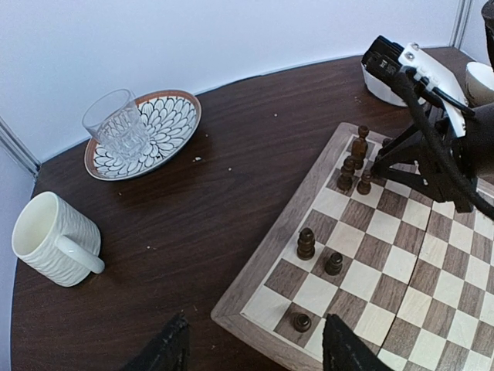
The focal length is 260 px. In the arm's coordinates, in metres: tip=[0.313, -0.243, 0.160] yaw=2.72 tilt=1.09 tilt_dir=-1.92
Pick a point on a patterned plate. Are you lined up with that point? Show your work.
Patterned plate: at (170, 112)
Where the gripper would land if lowered straight down: (275, 347)
Offset right in the image ≈ -0.167 m
Offset up in the image ≈ 0.351 m
Image right, in the arm's axes = (cos(yaw), sin(yaw)) = (cos(2.72), sin(2.72)) = (-0.912, 0.409)
Image up, in the arm's axes = (-sin(yaw), cos(yaw)) = (-0.409, -0.912)
Move = offset right × image right + offset up × image up = -0.167 × (-0.912, 0.409) + 0.351 × (-0.409, -0.912) = (0.009, -0.388) m
New position = tip + move = (0.313, -0.243) + (0.009, -0.388) = (0.322, -0.631) m
Distance to move = √(0.009² + (-0.388)²) = 0.388 m
Lined up (within 0.02 m)? 0.388 ≥ 0.02, so no
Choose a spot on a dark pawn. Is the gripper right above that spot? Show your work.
Dark pawn: at (333, 266)
Where the gripper would land if lowered straight down: (275, 347)
Offset right in the image ≈ 0.052 m
Offset up in the image ≈ 0.063 m
Image right, in the arm's axes = (cos(yaw), sin(yaw)) = (cos(2.72), sin(2.72)) = (-0.912, 0.409)
Image up, in the arm's axes = (-sin(yaw), cos(yaw)) = (-0.409, -0.912)
Move = offset right × image right + offset up × image up = 0.052 × (-0.912, 0.409) + 0.063 × (-0.409, -0.912) = (-0.073, -0.036) m
New position = tip + move = (0.313, -0.243) + (-0.073, -0.036) = (0.240, -0.279) m
Distance to move = √((-0.073)² + (-0.036)²) = 0.081 m
Lined up (within 0.02 m)? 0.081 ≥ 0.02, so no
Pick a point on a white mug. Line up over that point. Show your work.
White mug: at (55, 239)
Where the gripper would land if lowered straight down: (275, 347)
Offset right in the image ≈ -0.229 m
Offset up in the image ≈ 0.079 m
Image right, in the arm's axes = (cos(yaw), sin(yaw)) = (cos(2.72), sin(2.72)) = (-0.912, 0.409)
Image up, in the arm's axes = (-sin(yaw), cos(yaw)) = (-0.409, -0.912)
Move = offset right × image right + offset up × image up = -0.229 × (-0.912, 0.409) + 0.079 × (-0.409, -0.912) = (0.177, -0.166) m
New position = tip + move = (0.313, -0.243) + (0.177, -0.166) = (0.490, -0.409) m
Distance to move = √(0.177² + (-0.166)²) = 0.243 m
Lined up before the move (within 0.02 m)? 0.243 ≥ 0.02, so no
